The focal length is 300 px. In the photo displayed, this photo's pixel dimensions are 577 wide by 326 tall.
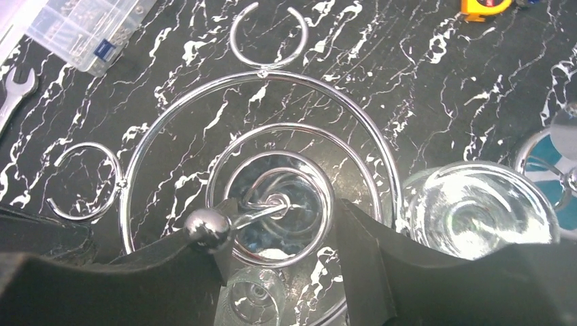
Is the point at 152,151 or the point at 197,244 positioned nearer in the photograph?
the point at 197,244

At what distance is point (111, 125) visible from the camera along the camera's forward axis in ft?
1.402

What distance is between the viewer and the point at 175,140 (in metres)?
0.415

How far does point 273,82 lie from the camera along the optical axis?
41.5 centimetres

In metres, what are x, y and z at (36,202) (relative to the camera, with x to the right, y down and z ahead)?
(-0.366, 0.052, 0.422)

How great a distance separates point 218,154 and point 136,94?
0.156m

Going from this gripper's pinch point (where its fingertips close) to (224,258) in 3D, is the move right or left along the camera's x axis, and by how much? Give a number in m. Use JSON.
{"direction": "left", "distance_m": 0.018}

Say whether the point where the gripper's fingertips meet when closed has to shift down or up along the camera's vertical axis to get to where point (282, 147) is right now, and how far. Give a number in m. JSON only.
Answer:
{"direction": "up", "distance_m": 0.043}

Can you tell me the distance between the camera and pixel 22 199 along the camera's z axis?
425 mm

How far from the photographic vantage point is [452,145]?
38.1 cm

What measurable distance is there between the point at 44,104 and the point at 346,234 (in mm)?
524

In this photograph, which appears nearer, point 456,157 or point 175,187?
point 456,157

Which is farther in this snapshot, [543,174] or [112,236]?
[112,236]

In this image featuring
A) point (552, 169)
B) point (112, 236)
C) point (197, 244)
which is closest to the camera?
point (197, 244)

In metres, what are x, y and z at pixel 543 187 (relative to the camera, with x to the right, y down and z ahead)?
(0.309, 0.027, 0.354)

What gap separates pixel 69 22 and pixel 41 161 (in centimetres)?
20.3

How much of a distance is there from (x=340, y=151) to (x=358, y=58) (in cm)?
13.3

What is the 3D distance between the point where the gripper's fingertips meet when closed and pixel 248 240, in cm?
24.8

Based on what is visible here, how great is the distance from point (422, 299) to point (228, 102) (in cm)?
39.4

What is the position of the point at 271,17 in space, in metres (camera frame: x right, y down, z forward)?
(-0.026, -0.217, 0.428)

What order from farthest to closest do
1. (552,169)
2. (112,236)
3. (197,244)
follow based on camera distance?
(112,236)
(552,169)
(197,244)

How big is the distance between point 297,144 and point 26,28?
16.34 inches

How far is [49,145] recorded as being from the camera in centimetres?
43.2

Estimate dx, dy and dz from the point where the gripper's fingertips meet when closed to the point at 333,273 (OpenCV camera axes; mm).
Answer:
(65, 119, 224)

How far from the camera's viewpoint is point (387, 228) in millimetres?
99

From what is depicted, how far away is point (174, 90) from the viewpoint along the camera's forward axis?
1.397 ft

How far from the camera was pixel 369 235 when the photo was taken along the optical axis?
92 mm
